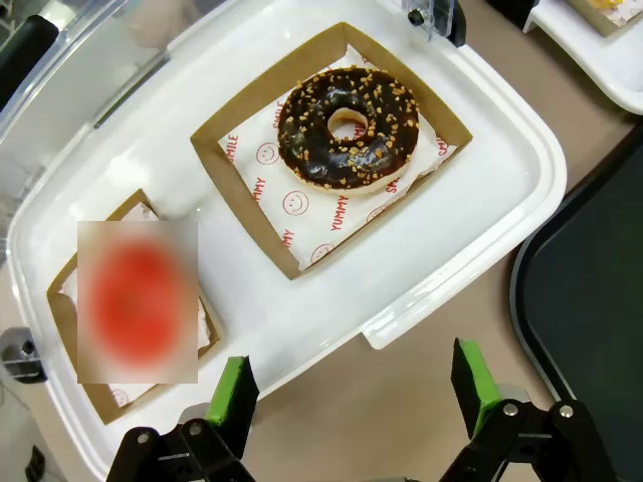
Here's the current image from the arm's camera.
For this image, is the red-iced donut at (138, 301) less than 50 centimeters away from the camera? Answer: Yes.
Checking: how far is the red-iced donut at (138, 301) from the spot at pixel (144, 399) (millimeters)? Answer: 84
